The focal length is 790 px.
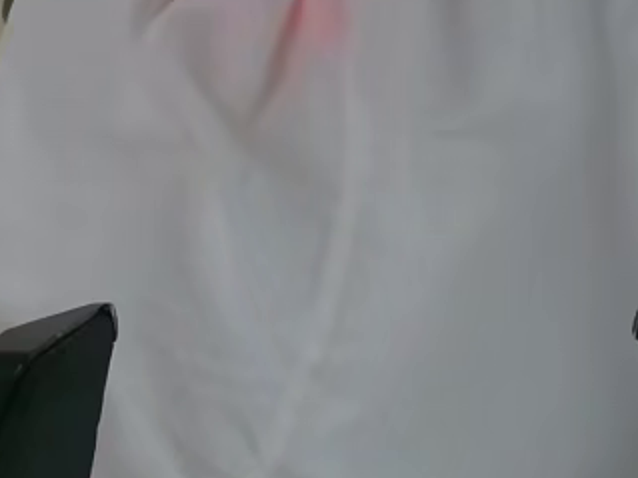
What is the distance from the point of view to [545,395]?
19.7 cm

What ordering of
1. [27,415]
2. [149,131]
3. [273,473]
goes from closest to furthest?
[27,415], [273,473], [149,131]

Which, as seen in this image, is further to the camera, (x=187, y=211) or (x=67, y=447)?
(x=187, y=211)

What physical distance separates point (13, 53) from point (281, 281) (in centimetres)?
20.5

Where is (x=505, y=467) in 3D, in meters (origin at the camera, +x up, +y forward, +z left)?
(-0.057, 0.194, -0.046)

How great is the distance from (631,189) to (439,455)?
8.5 centimetres

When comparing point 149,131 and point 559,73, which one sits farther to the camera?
point 149,131

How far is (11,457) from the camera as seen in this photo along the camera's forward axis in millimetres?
69

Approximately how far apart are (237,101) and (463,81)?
8.4 cm

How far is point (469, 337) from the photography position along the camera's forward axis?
213 millimetres

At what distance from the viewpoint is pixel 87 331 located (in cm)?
9.4

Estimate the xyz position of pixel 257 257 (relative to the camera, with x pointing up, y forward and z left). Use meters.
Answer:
(-0.006, 0.253, 0.020)

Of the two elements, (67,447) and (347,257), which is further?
(347,257)

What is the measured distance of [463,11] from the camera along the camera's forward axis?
0.26 m

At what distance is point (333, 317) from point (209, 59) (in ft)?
0.41

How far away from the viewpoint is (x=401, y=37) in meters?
0.26

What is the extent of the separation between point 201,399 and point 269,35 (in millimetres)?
134

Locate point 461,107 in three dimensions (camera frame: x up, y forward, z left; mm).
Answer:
(39, 242, -42)

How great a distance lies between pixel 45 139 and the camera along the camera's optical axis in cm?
33.9

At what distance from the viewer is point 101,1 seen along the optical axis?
34.3 centimetres

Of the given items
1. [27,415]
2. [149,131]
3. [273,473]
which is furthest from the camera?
[149,131]

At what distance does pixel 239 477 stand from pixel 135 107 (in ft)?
0.52

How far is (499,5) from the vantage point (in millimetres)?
251
